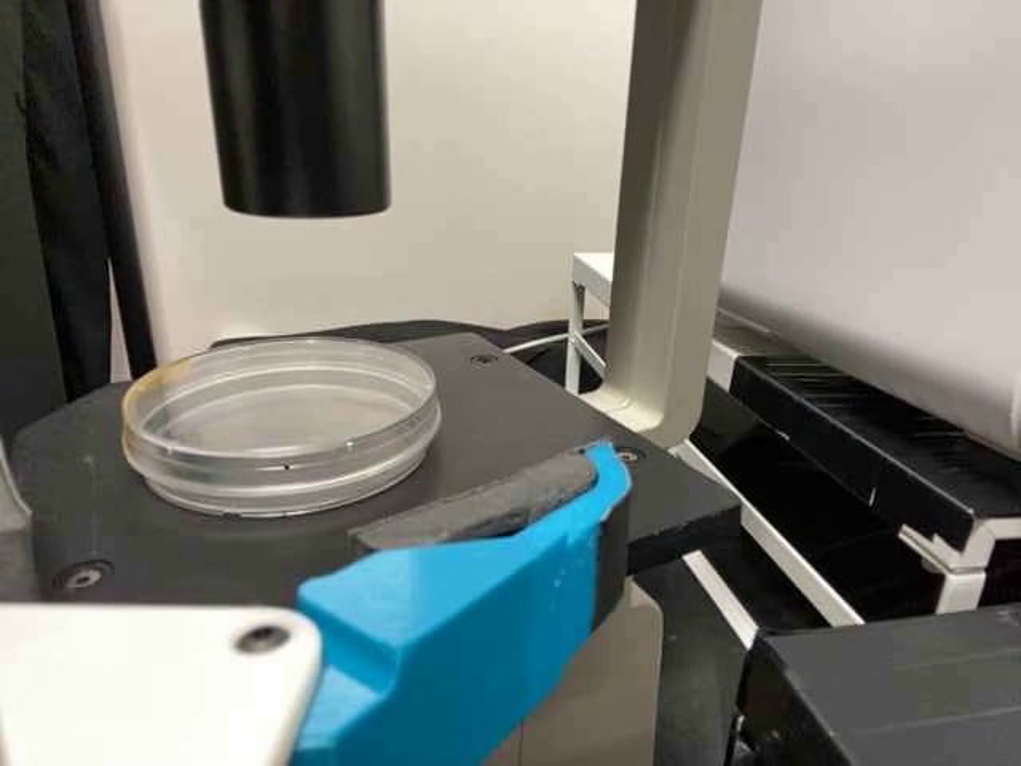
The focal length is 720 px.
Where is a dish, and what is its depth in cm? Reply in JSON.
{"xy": [284, 423], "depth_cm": 24.6}
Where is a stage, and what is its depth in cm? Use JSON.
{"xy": [527, 401], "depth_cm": 28.4}
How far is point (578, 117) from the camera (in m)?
1.021
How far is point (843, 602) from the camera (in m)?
0.337
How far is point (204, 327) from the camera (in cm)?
102.8
